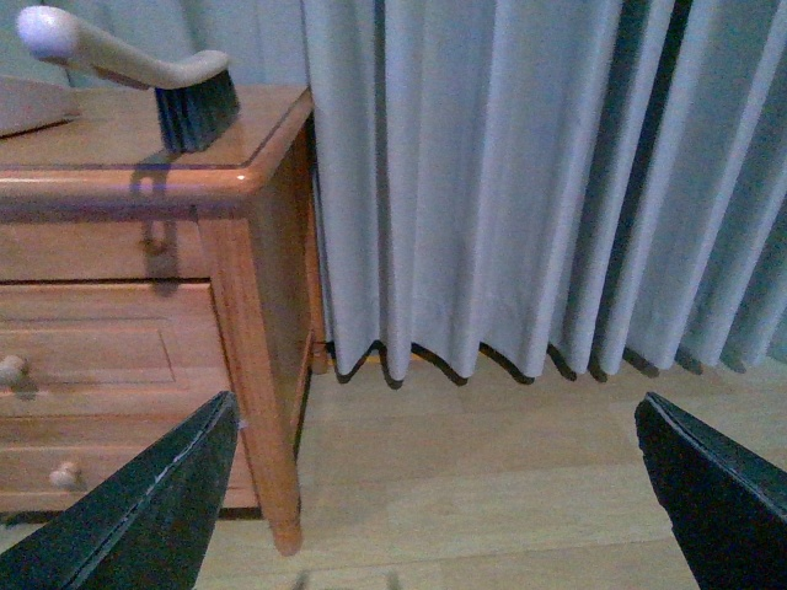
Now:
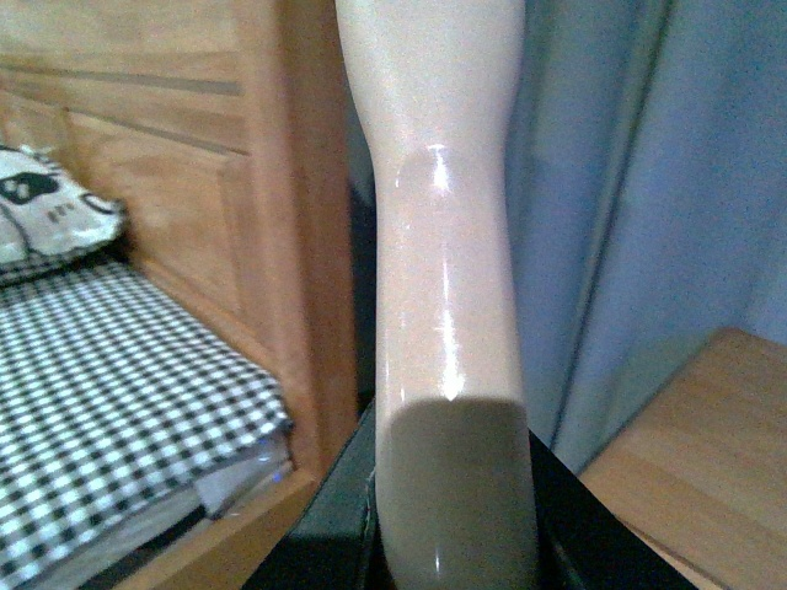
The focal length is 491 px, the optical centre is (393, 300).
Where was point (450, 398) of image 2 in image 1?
moved
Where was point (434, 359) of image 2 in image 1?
moved
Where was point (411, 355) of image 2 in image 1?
moved
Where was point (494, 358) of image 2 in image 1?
moved
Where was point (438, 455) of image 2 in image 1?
moved
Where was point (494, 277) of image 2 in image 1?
moved
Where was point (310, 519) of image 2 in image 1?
on the gripper
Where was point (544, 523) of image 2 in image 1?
on the gripper
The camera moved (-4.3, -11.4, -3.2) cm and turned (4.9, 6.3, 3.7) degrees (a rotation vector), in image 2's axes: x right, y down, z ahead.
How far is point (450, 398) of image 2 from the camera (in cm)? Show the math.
In image 1: it moved, so can't triangulate
Depth by eye ≈ 6.8 cm
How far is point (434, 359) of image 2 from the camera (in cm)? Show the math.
In image 1: it moved, so can't triangulate
Depth by eye ≈ 7.1 cm
